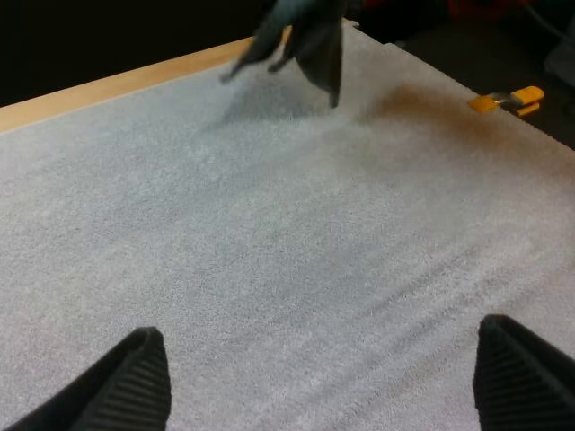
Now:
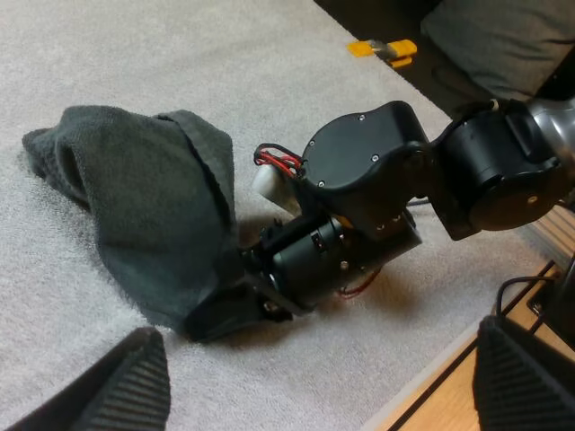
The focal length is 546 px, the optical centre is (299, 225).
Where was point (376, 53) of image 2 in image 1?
[500, 105]
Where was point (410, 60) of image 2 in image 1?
[537, 105]
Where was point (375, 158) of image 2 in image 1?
moved
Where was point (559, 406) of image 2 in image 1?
on the gripper
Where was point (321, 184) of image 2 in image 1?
moved
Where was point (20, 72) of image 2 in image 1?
[175, 178]
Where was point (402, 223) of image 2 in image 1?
moved
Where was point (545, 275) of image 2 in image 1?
out of view
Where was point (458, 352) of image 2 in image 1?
out of view
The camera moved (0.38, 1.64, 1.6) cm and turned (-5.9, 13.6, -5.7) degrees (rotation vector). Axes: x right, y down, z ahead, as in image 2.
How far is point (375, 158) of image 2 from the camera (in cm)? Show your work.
Same point in image 1: it moved, so can't triangulate
Estimated depth ~ 29.6 cm
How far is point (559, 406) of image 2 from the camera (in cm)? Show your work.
Same point in image 1: it moves with the camera, so can't triangulate
Estimated depth ~ 7.7 cm
